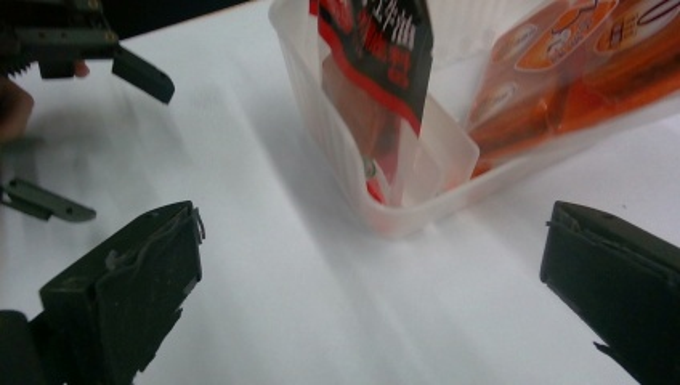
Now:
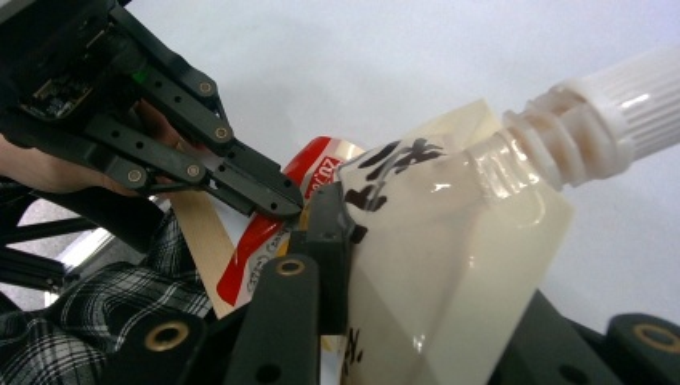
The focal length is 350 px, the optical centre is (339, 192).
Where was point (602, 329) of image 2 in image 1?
out of view
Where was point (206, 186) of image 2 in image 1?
moved
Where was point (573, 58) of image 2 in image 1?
out of view
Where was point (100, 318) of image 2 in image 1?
out of view
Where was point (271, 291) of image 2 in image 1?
on the gripper
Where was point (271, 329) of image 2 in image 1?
on the gripper
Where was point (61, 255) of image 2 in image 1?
out of view
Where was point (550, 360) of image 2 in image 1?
on the gripper
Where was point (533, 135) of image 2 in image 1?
out of view
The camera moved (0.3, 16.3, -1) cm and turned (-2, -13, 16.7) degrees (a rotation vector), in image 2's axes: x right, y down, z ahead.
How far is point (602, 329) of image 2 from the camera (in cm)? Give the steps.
In image 1: out of view, so can't triangulate
Estimated depth ≈ 10.8 cm
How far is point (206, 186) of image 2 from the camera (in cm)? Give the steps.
In image 1: it moved, so can't triangulate
Estimated depth ≈ 15.1 cm
